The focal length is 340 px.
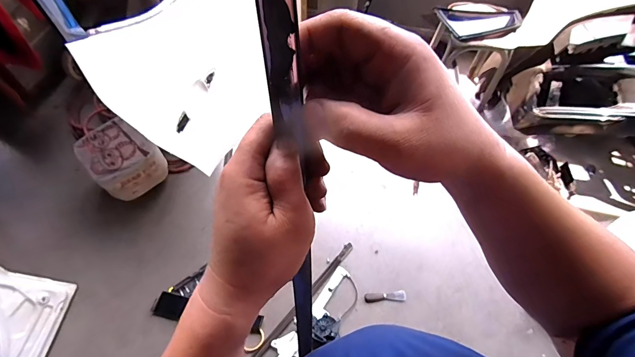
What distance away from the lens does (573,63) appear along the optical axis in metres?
1.548

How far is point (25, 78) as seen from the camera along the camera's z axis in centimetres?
164.9

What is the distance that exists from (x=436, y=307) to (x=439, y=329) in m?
0.087

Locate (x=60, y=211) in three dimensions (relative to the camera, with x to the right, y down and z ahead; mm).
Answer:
(-1247, 160, 1656)

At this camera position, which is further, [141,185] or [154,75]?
[141,185]

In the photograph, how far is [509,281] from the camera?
322 millimetres

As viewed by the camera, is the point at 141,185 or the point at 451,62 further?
the point at 451,62

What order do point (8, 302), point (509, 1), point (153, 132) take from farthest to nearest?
point (509, 1)
point (8, 302)
point (153, 132)

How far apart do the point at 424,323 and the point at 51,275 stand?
1530 mm

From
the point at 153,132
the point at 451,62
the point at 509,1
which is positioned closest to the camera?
the point at 153,132

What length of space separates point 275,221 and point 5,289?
1513 millimetres

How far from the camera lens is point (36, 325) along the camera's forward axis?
1.268 metres

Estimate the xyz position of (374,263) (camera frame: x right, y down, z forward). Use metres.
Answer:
(0.251, 0.378, 1.513)

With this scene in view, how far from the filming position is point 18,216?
5.067ft

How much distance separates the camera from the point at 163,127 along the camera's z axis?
90.7cm

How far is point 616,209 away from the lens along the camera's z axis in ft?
5.631

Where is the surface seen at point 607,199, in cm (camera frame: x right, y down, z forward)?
(151.1, 10.7, 177.7)

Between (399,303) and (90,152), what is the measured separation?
4.663 feet

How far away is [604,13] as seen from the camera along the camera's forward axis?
1402mm

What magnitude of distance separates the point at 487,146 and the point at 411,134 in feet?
0.192

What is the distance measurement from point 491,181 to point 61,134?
2.175 m

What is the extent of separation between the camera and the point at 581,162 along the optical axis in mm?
1857

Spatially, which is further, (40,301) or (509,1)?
(509,1)
